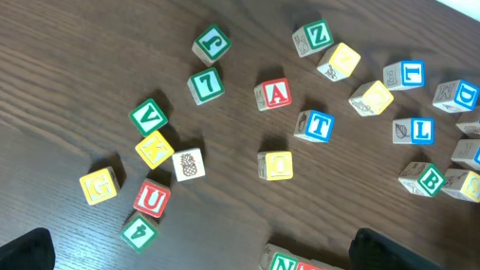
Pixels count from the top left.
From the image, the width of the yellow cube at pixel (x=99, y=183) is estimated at 3.4 cm.
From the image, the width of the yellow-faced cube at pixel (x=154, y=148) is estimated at 3.0 cm.
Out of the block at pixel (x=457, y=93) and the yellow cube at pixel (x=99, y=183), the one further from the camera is the block.
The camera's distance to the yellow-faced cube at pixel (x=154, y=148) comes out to 32.0 cm.
